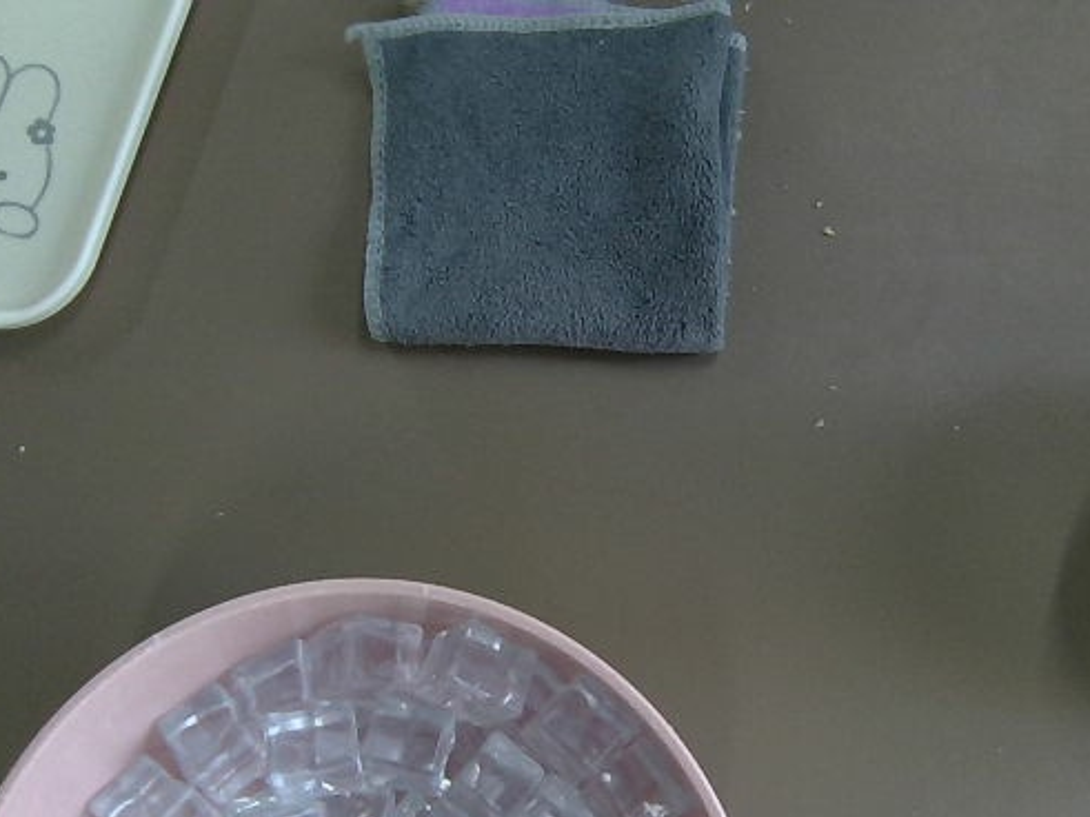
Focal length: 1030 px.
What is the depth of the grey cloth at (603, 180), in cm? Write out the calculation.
Actual size ≈ 12.4 cm
Edge pixels: (375, 192), (732, 174)
Size in the image = sqrt((732 - 375)^2 + (192 - 174)^2) = 357 px
Distance = focal length * actual size / size in the image = 1030 * 12.4 / 357 = 35.8 cm
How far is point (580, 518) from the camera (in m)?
0.354
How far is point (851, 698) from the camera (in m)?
0.344
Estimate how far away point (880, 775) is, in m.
0.342
